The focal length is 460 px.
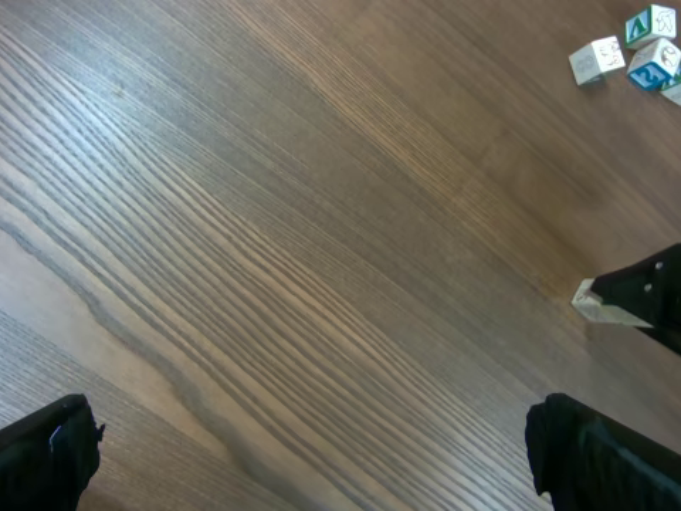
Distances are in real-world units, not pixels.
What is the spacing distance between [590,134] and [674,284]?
19.0cm

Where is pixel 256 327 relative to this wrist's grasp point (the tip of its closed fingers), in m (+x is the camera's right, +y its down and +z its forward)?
(-0.058, 0.020, 0.250)

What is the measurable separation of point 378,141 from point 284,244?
0.12 m

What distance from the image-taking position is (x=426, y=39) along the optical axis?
41.5cm

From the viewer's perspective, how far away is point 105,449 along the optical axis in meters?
0.31

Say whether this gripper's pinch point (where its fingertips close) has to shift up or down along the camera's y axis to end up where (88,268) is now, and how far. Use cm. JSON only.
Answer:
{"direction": "up", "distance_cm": 2.5}

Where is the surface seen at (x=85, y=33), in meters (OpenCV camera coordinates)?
(-0.186, -0.162, 0.325)

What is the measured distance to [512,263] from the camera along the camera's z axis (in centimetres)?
42.0

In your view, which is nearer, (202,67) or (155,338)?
(155,338)

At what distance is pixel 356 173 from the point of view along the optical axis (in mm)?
381

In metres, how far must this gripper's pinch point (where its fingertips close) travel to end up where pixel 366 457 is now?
0.30

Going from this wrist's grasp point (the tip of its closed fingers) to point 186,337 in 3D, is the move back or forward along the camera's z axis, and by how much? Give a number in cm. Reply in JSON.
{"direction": "forward", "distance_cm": 23.4}

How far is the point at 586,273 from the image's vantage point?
1.459 ft

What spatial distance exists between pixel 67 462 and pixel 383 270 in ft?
1.02

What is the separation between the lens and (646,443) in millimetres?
72

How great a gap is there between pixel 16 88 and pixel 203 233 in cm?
16.2

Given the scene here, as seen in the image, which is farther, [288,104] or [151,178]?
[288,104]

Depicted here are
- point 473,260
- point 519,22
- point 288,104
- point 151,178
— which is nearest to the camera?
point 151,178

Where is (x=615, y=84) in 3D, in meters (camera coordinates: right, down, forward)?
(0.279, -0.174, 0.479)

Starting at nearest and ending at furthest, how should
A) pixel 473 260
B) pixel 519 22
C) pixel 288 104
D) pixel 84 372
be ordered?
1. pixel 84 372
2. pixel 288 104
3. pixel 473 260
4. pixel 519 22

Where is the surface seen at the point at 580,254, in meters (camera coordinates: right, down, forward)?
(0.227, -0.001, 0.445)

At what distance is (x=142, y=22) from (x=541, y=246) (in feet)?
1.26

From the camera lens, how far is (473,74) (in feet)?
1.40

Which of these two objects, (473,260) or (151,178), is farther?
(473,260)

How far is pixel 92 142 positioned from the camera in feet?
1.05

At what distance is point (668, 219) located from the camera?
0.48 m

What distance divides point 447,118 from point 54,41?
31.6 centimetres
